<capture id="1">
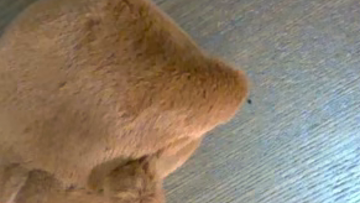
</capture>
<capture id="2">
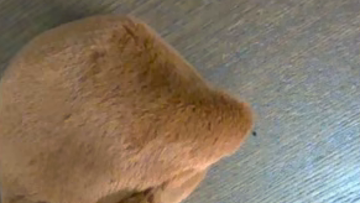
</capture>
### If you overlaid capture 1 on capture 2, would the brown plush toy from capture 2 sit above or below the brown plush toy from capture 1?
Below.

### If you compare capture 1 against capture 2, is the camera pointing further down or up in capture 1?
Down.

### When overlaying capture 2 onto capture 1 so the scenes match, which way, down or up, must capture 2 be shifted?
Up.

